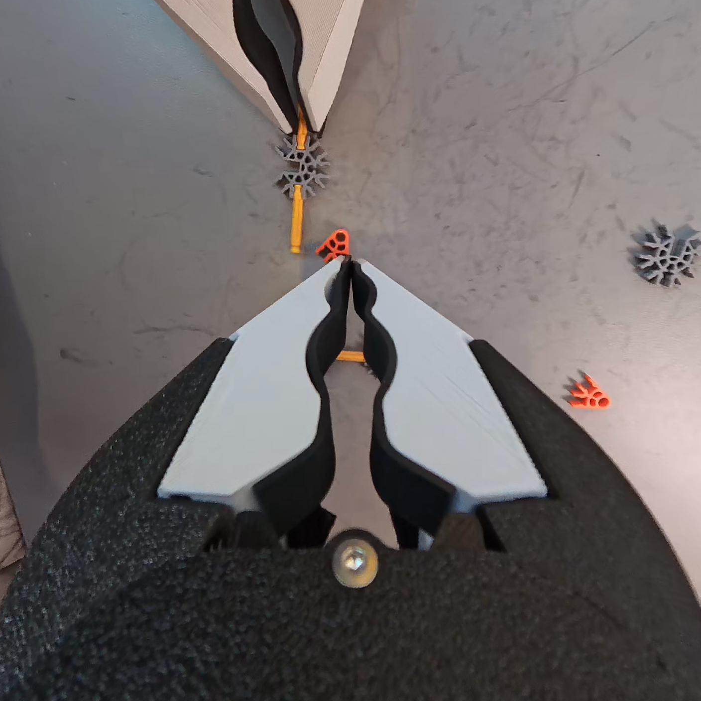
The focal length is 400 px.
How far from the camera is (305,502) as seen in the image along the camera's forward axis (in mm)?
77

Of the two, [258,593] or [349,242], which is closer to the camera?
[258,593]

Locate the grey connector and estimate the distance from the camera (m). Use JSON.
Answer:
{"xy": [303, 167], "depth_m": 0.144}

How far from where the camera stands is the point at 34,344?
183mm

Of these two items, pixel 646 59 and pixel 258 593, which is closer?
pixel 258 593

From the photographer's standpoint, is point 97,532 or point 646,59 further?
point 646,59

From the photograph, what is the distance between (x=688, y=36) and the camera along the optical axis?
0.12 meters

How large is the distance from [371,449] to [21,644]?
2.22 inches

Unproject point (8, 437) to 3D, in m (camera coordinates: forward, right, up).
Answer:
(0.203, -0.166, -0.039)

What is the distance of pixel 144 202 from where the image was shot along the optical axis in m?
0.16

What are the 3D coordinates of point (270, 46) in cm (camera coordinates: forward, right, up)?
(11.5, -2.5, 9.6)

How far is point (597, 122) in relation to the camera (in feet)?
0.43

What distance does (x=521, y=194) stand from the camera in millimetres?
141

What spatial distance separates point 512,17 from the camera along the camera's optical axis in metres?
0.12

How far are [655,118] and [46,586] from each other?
196 millimetres

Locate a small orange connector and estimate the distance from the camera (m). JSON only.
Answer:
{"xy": [334, 244], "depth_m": 0.154}

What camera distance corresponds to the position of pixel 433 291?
157 mm

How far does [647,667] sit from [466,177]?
136mm

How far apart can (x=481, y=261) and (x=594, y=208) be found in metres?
0.04
